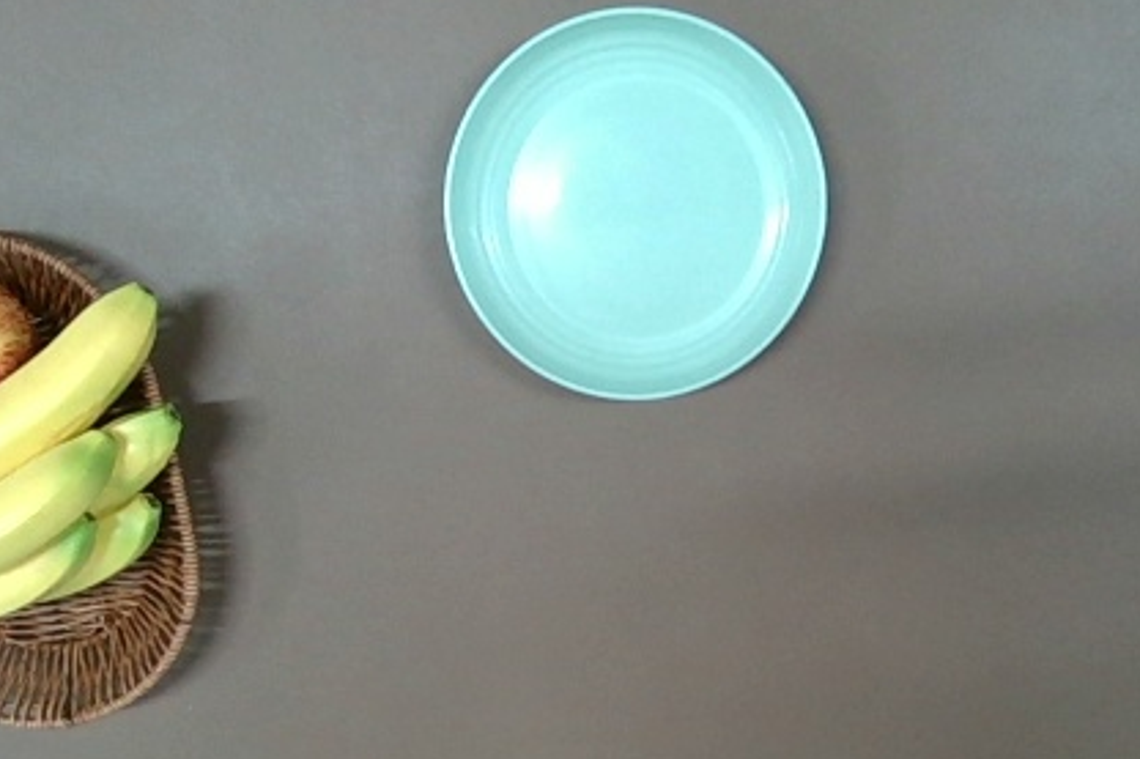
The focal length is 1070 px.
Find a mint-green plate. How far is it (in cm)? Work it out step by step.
Position in the image: (637, 204)
Opposite edges: (635, 9), (635, 401)
Span in pixels = 401 − 9 = 392 px
Physical span ≈ 20.0 cm
Distance from the camera = focal length × physical span / span in pixels = 1070 × 20.0 / 392 = 54.6 cm
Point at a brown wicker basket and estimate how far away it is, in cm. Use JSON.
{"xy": [26, 675], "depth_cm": 60.7}
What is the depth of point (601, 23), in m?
0.535
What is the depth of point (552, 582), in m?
0.621
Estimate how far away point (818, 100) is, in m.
0.566
